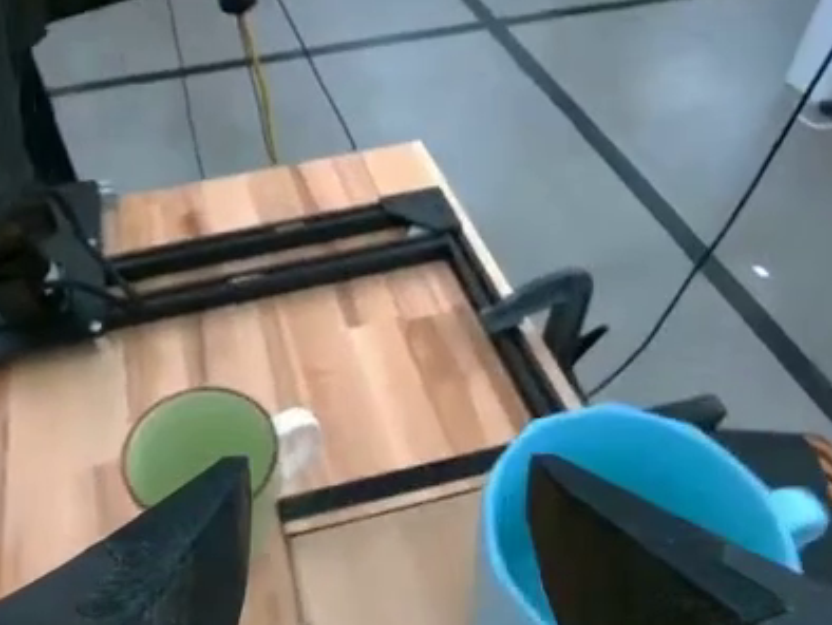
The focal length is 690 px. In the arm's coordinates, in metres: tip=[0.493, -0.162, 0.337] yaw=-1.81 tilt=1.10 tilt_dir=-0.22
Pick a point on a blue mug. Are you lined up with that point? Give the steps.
Blue mug: pixel (676, 469)
Where the gripper would land, going straight down: below the picture
Gap right in the picture ≈ 0.099 m
Gap up in the picture ≈ 0.068 m
Picture right, in the arm's axes = (cos(yaw), sin(yaw)) = (cos(-1.81), sin(-1.81)) = (-0.237, -0.972)
Picture up, in the arm's axes = (-sin(yaw), cos(yaw)) = (0.972, -0.237)
Move = gap right × picture right + gap up × picture up = 0.099 × (-0.237, -0.972) + 0.068 × (0.972, -0.237) = (0.043, -0.112) m
Goal = tip + move = (0.493, -0.162) + (0.043, -0.112) = (0.536, -0.274) m
Distance to move = √(0.043² + (-0.112)²) = 0.120 m
Lined up (within 0.02 m)? 0.120 ≥ 0.02, so no
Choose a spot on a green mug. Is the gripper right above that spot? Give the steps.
Green mug: pixel (197, 444)
Where the gripper would land, going straight down: below the picture
Gap right in the picture ≈ -0.105 m
Gap up in the picture ≈ 0.184 m
Picture right, in the arm's axes = (cos(yaw), sin(yaw)) = (cos(-1.81), sin(-1.81)) = (-0.237, -0.972)
Picture up, in the arm's axes = (-sin(yaw), cos(yaw)) = (0.972, -0.237)
Move = gap right × picture right + gap up × picture up = -0.105 × (-0.237, -0.972) + 0.184 × (0.972, -0.237) = (0.204, 0.058) m
Goal = tip + move = (0.493, -0.162) + (0.204, 0.058) = (0.697, -0.104) m
Distance to move = √(0.204² + 0.058²) = 0.212 m
Lined up (within 0.02 m)? 0.212 ≥ 0.02, so no
